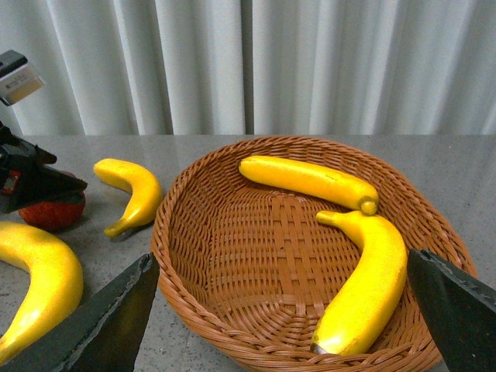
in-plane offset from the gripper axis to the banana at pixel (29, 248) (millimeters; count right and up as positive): [-217, -125]
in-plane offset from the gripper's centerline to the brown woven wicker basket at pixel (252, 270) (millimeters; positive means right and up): [-5, -145]
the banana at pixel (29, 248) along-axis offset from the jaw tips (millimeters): 148
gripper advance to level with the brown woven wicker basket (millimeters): 141
